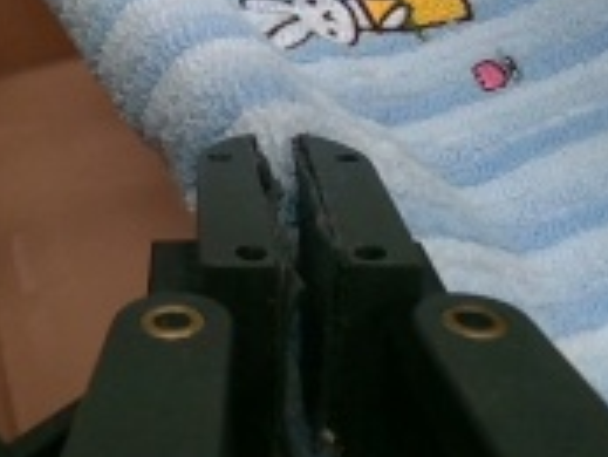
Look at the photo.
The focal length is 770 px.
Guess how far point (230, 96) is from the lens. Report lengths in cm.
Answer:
12 centimetres
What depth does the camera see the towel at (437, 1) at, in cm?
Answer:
19 centimetres
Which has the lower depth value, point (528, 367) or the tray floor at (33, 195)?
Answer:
point (528, 367)
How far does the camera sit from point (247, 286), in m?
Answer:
0.08 metres
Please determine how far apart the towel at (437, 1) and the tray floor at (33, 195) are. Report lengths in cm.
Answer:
15 centimetres
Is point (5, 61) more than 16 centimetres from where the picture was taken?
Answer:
yes
